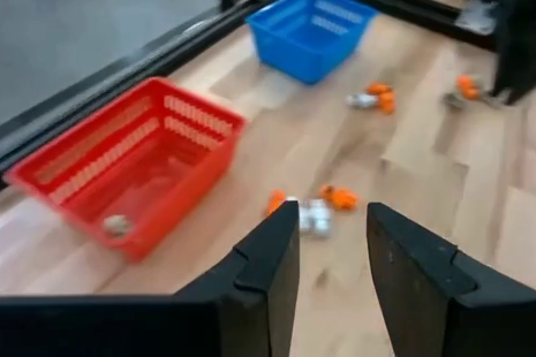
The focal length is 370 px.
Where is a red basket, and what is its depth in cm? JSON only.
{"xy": [137, 162], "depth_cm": 35.8}
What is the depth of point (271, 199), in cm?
34.1
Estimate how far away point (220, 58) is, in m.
0.491
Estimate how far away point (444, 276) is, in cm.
6.4
